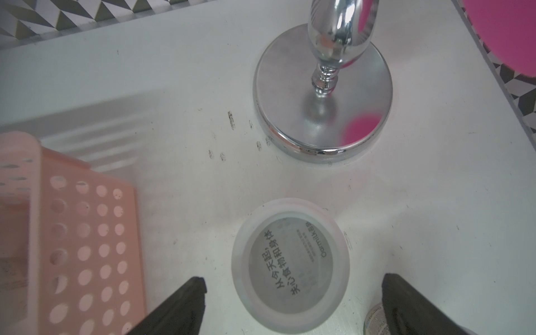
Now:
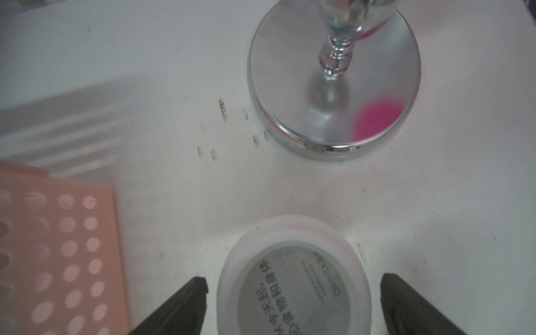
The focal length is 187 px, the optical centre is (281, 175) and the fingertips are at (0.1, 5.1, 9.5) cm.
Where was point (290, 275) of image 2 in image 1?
[288, 240]
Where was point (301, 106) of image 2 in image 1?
[297, 118]
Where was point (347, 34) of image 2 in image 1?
[332, 64]
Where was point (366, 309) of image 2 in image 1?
[345, 269]
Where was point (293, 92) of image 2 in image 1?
[290, 106]
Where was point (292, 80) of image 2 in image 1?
[290, 97]
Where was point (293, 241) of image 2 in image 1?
[291, 212]
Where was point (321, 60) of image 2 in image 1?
[313, 82]
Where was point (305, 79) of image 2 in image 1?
[300, 96]
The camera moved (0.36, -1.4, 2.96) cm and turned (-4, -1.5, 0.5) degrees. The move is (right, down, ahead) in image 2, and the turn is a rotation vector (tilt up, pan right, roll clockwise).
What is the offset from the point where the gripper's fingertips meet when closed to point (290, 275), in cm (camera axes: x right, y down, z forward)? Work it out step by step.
Match in image 1: (288, 240)
Lens distortion: small
Without the rotation = (288, 240) rotated by (4, 1.5, -0.5) degrees = (293, 226)
Shift in y = 226 − 275 = -49 px
Pixels from centre = 226 − 175 = 51 px
Depth = (focal length × move down − pixels from centre × move ahead) / shift = (187 × (-1.4) − 51 × 2.96) / (-49) = (-261.8 − 150.96) / (-49) = -412.76 / (-49) = 8.4 cm
Right of the camera ≈ 0.4 cm
Down from the camera ≈ 4.2 cm
From the fingertips = (right, down, depth) − fingertips = (0.4, 4.2, 8.4) − (0.1, 5.1, 9.5) = (0.3, -0.9, -1.1) cm
If I closed now, would that point be between the fingertips? maybe
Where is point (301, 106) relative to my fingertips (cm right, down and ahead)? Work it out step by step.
Match in image 1: (297, 118)
Lens distortion: small
Without the rotation = (297, 118) rotated by (4, 1.5, -0.5) degrees = (302, 103)
Shift in y = 103 − 106 = -3 px, too small to triangulate
Estimated depth ≈ 15.6 cm
Right of the camera ≈ 1.6 cm
Down from the camera ≈ -5.4 cm
From the fingertips = (right, down, depth) − fingertips = (1.6, -5.4, 15.6) − (0.1, 5.1, 9.5) = (1.5, -10.5, 6.1) cm
If I closed now, would that point be between the fingertips? no
